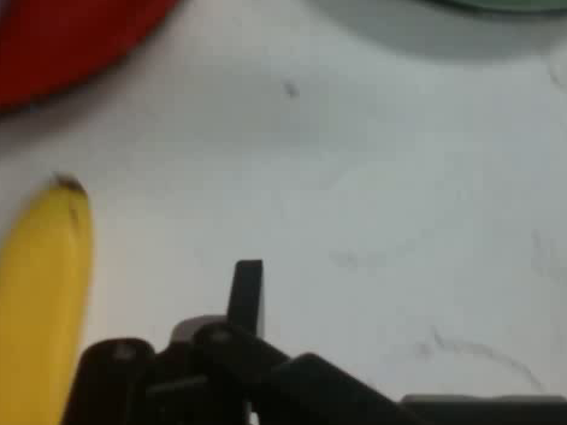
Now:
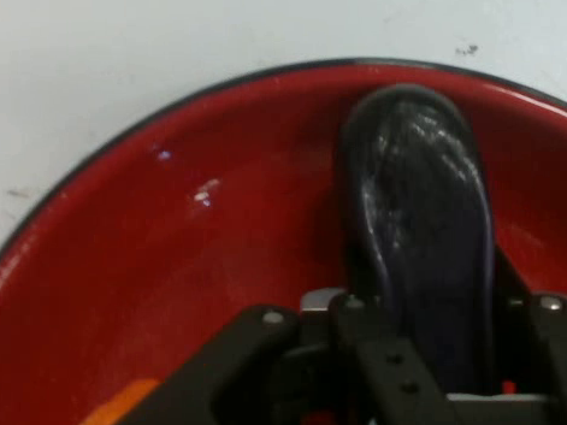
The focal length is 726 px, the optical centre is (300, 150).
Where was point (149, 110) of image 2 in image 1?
out of view
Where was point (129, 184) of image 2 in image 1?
out of view
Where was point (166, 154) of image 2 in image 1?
out of view
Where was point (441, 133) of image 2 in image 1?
out of view
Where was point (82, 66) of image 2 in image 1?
out of view
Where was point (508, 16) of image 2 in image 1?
out of view
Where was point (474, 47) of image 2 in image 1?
out of view
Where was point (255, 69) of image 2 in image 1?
out of view
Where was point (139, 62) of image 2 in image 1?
out of view
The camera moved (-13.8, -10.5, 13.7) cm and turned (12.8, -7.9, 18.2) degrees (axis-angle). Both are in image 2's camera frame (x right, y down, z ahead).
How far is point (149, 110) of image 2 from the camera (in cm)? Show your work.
In image 1: out of view, so can't triangulate
Depth ≈ 26.6 cm
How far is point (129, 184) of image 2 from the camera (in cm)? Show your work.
In image 1: out of view, so can't triangulate
Depth ≈ 23.1 cm
